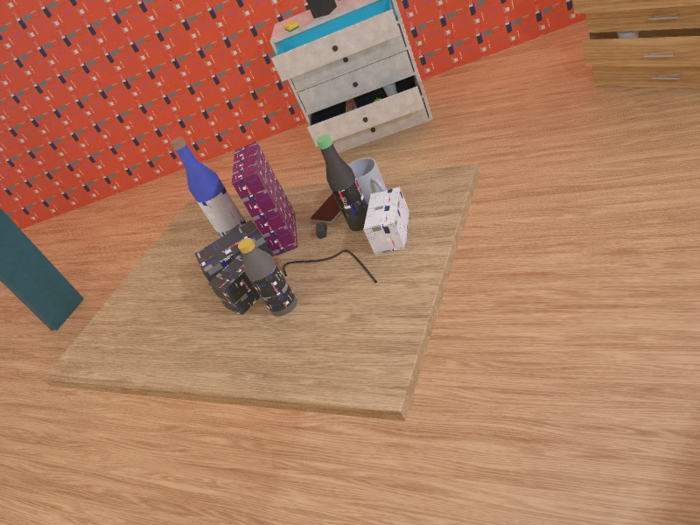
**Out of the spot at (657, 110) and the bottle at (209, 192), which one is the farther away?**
the spot at (657, 110)

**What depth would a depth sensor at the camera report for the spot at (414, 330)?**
roughly 3.3 feet

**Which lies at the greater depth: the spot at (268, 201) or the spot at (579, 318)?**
the spot at (579, 318)

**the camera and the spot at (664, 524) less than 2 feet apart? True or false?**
false

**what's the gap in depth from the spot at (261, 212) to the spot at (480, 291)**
roughly 2.6 feet

